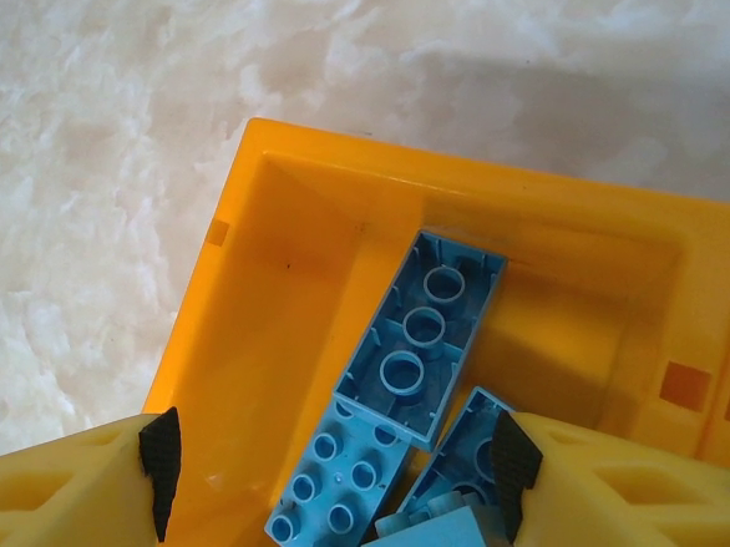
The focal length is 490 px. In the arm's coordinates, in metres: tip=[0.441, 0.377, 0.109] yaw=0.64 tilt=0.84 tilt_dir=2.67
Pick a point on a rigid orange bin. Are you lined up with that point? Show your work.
Rigid orange bin: at (603, 335)
Spot straight below the gripper: (420, 421)
Offset right in the image ~ 0.051 m
Offset up in the image ~ 0.025 m
Image right, in the arm's axes = (cos(yaw), sin(yaw)) = (cos(0.64), sin(0.64)) = (0.802, 0.597)
Image up, in the arm's axes = (-sin(yaw), cos(yaw)) = (-0.597, 0.802)
Move = offset right * image right + offset up * image up = 0.051 * (0.802, 0.597) + 0.025 * (-0.597, 0.802) = (0.026, 0.050) m
New position = tip + move = (0.441, 0.377) + (0.026, 0.050) = (0.467, 0.427) m
Distance to move = sqrt(0.026**2 + 0.050**2) = 0.056 m
Lined up (within 0.02 m)? 0.056 >= 0.02, so no
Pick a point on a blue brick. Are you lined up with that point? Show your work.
Blue brick: at (401, 373)
Spot straight below the gripper: (420, 421)
Offset right in the image ~ -0.007 m
Offset up in the image ~ 0.014 m
Image right, in the arm's axes = (cos(yaw), sin(yaw)) = (cos(0.64), sin(0.64)) = (0.802, 0.597)
Image up, in the arm's axes = (-sin(yaw), cos(yaw)) = (-0.597, 0.802)
Move = offset right * image right + offset up * image up = -0.007 * (0.802, 0.597) + 0.014 * (-0.597, 0.802) = (-0.014, 0.007) m
New position = tip + move = (0.441, 0.377) + (-0.014, 0.007) = (0.427, 0.384) m
Distance to move = sqrt((-0.014)**2 + 0.007**2) = 0.016 m
Lined up (within 0.02 m)? 0.016 < 0.02, so yes
